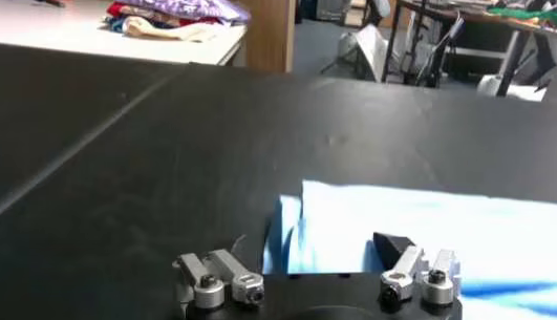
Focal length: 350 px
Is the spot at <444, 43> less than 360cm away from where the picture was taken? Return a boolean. true
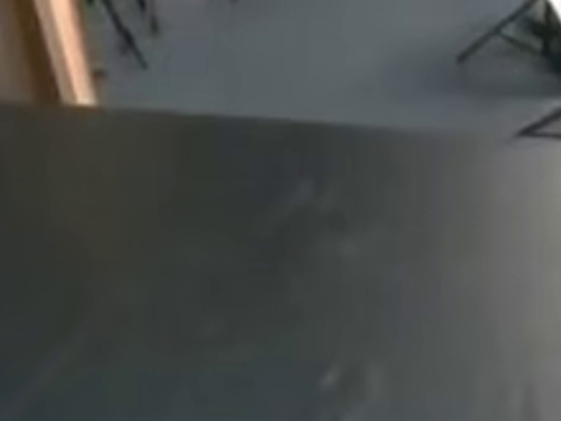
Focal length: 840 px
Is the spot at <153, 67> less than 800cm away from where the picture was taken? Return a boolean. true
